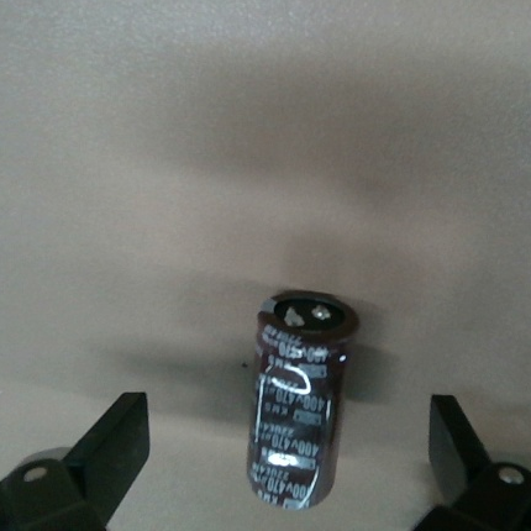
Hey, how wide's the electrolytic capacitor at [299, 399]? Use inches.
I'd estimate 1.0 inches.

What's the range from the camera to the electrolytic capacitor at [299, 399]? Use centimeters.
Its depth is about 13.7 centimeters.

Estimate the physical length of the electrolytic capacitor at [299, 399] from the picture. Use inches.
Approximately 2.7 inches.

